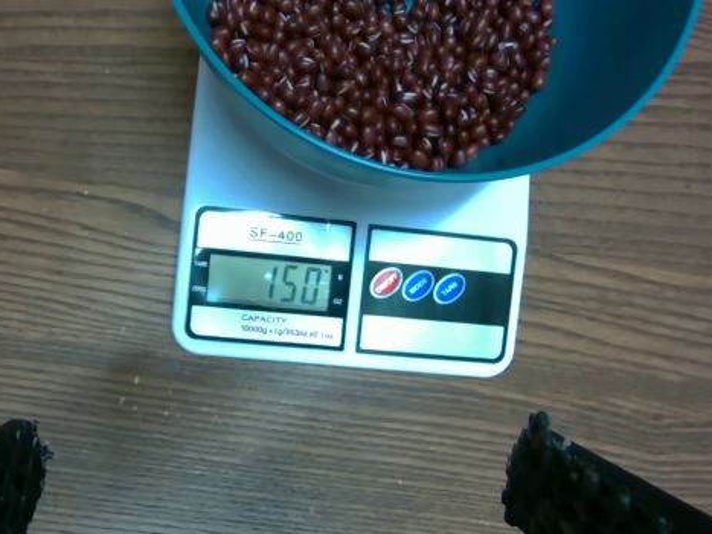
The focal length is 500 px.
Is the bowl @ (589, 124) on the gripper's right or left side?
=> right
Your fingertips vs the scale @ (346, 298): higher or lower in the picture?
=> lower
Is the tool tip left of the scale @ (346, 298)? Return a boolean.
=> true
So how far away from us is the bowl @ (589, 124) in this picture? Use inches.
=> 5.9 inches
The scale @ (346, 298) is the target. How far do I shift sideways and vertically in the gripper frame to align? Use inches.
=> 1.1 inches right; 1.2 inches down
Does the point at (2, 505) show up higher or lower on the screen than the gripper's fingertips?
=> lower
